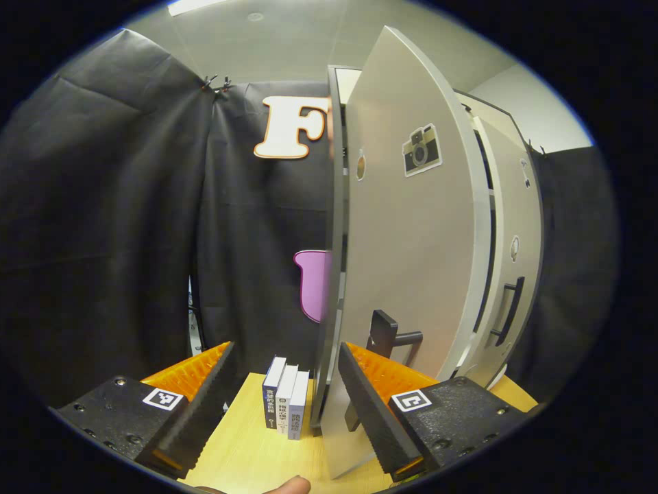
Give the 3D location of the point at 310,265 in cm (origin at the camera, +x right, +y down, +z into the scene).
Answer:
(-5.6, 6.4, 67.8)

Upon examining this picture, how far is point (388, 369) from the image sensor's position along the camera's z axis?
10.6 cm

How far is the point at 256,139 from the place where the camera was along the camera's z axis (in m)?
0.619

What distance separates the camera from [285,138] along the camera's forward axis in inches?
24.37

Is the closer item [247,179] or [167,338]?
[167,338]

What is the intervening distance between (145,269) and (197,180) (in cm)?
34.5

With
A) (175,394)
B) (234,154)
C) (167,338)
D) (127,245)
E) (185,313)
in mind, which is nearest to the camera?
(175,394)

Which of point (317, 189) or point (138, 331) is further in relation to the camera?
point (317, 189)

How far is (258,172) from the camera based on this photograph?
64.1 cm

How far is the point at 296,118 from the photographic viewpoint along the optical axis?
61.7cm

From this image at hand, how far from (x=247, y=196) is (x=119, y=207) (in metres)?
0.410

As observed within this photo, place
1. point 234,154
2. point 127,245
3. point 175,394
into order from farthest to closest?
point 234,154, point 127,245, point 175,394

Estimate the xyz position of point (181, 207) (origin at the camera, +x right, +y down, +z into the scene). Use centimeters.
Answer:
(-39.3, -12.6, 48.8)

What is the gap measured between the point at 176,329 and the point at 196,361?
53.9cm

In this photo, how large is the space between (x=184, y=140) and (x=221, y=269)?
471 millimetres

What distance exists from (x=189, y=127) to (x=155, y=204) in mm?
316

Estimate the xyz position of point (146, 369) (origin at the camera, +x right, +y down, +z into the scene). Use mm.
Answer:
(-419, 343, 305)

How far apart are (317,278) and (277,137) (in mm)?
537

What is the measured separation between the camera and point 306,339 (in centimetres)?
72.1

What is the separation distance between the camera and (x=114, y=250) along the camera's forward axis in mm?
266

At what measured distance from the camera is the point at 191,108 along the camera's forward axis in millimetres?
453

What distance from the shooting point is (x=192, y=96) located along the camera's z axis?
0.438 m

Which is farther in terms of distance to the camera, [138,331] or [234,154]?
[234,154]
